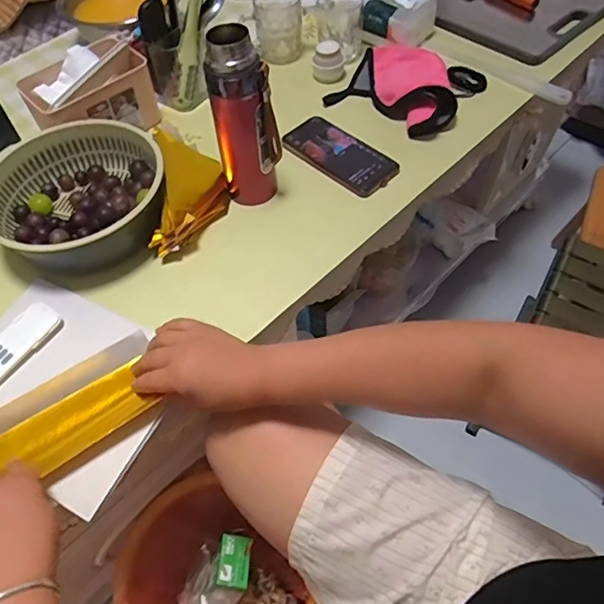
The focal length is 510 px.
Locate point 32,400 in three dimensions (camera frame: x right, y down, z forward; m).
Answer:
(-0.278, 0.101, 0.520)

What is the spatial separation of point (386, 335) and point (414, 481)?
15.5 centimetres

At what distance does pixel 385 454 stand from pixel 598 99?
1194mm

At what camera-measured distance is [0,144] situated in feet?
2.330

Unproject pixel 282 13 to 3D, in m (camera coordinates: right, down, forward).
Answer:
(-0.031, -0.459, 0.805)

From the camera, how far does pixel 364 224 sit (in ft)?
2.196

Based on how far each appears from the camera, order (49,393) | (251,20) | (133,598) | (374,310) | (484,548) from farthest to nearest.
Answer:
(374,310)
(251,20)
(133,598)
(49,393)
(484,548)

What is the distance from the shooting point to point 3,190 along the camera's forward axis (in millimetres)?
645

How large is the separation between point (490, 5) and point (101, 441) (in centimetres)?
95.5

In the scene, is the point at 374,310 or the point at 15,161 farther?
the point at 374,310

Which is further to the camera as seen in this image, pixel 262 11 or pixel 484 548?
pixel 262 11

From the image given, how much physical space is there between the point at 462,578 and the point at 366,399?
0.558ft

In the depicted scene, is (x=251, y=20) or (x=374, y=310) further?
(x=374, y=310)

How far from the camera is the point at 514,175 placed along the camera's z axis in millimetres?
1050

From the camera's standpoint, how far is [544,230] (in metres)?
1.264

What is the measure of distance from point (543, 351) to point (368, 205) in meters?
0.346

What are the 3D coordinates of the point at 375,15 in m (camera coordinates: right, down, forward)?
(0.118, -0.464, 0.827)

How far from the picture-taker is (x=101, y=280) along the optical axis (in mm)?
628

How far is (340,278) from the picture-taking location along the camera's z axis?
0.663 metres

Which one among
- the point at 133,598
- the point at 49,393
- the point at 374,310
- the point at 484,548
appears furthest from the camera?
the point at 374,310

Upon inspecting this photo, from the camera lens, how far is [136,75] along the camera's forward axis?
0.721 metres

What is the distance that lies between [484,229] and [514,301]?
0.301 metres

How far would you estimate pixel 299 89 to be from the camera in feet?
2.587
